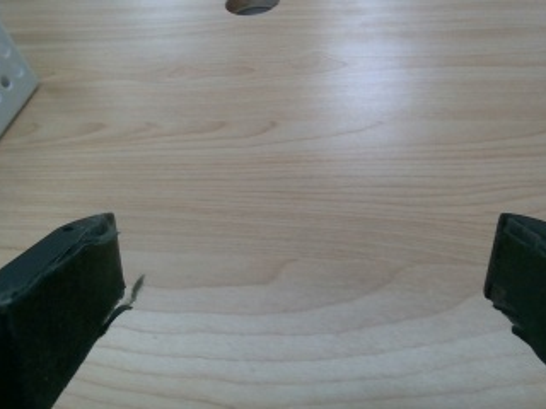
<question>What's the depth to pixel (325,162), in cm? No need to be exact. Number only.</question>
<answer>21</answer>
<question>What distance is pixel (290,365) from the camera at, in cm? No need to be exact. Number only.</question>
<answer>15</answer>
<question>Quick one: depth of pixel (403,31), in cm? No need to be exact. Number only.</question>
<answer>28</answer>
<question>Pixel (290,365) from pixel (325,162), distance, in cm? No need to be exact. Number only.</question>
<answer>11</answer>
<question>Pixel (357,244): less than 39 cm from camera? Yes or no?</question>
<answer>Yes</answer>
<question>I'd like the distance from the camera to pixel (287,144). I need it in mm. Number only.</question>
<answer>225</answer>
